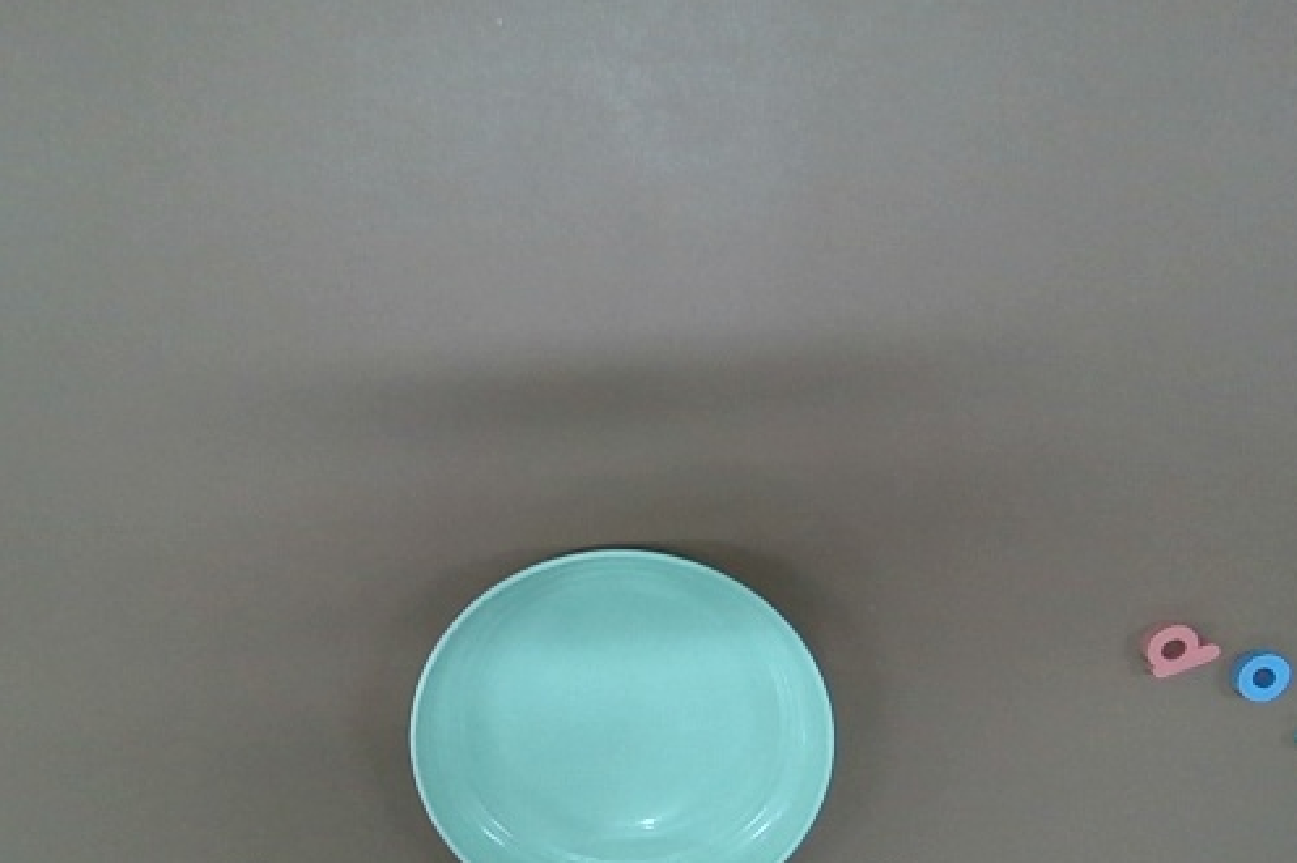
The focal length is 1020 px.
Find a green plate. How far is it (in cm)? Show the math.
Pixel: (621, 720)
Edge pixels: (411, 738), (832, 738)
Apparent size = 832 - 411 = 421 px
True size ~ 19.8 cm
Distance from the camera = focal length * true size / apparent size = 1020 * 19.8 / 421 = 48.0 cm
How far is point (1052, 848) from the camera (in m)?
0.517
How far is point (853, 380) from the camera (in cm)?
45.1
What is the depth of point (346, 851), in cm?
52.1
